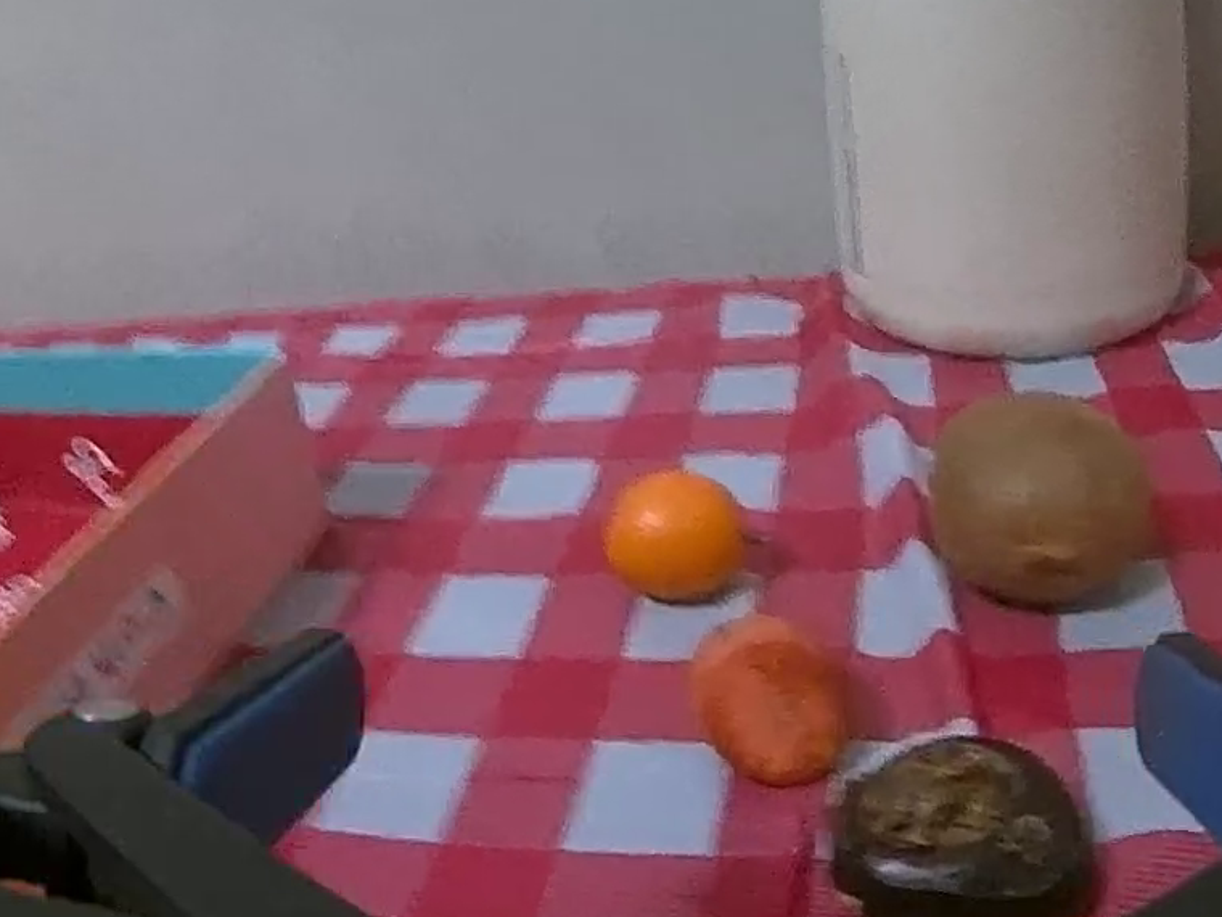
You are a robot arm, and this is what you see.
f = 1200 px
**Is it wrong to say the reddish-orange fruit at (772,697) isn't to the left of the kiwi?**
yes

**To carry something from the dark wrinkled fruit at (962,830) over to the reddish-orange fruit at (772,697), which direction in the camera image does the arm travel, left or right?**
left

